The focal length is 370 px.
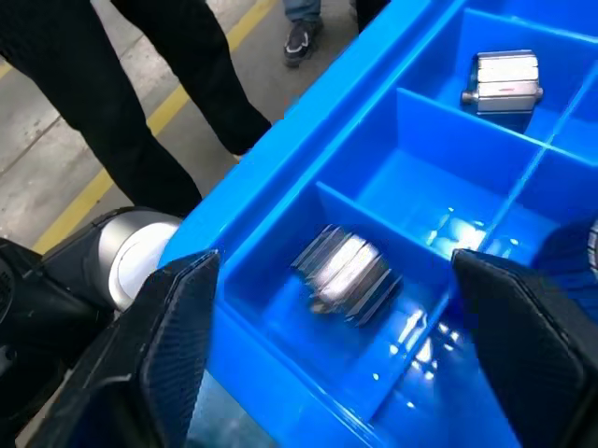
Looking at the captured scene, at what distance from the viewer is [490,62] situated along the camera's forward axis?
144 mm

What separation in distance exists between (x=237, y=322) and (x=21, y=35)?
63.5 cm

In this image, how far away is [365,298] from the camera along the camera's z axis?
131mm

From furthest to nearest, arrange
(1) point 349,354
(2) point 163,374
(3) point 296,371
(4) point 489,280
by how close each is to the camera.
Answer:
(1) point 349,354 → (3) point 296,371 → (4) point 489,280 → (2) point 163,374

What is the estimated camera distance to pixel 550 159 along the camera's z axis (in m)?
0.126

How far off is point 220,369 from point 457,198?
11.8cm

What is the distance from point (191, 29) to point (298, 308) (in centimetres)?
79.9

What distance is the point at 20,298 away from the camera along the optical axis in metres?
0.248

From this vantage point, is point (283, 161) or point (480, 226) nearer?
point (283, 161)

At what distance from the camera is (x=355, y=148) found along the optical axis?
0.463 feet

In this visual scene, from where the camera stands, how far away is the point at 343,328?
14.4cm

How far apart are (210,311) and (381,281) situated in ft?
0.216

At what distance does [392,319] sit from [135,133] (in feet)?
2.406

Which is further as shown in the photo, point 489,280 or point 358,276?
point 358,276

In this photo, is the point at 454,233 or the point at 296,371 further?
the point at 454,233

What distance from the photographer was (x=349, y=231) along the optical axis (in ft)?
0.460

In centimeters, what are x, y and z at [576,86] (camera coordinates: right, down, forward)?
(11.5, -5.7, 14.9)

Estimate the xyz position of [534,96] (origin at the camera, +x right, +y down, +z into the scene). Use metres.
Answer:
(0.090, -0.049, 0.137)

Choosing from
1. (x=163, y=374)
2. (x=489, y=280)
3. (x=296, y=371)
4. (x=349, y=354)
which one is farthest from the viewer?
(x=349, y=354)

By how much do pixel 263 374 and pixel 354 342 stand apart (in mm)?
49

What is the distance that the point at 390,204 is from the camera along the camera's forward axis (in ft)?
0.529

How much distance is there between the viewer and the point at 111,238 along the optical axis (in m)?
0.289

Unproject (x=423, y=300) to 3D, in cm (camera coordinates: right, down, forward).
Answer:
(5.0, 2.8, 14.3)
